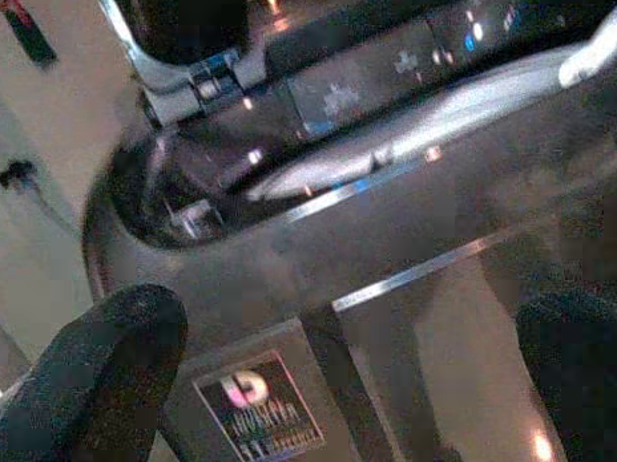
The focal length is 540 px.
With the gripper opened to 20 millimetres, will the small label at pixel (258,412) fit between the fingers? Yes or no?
No
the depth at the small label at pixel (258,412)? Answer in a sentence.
Relative to the camera, the small label at pixel (258,412) sits at a depth of 28.2 centimetres.
